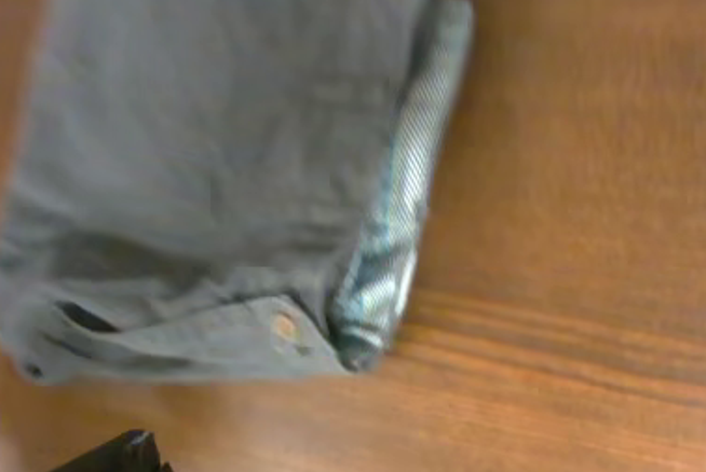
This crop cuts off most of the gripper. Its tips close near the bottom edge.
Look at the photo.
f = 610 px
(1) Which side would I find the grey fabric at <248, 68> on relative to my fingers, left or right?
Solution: left
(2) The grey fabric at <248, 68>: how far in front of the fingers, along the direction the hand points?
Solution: 24.8 cm
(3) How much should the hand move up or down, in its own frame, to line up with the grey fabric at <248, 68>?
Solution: up: 2.4 cm
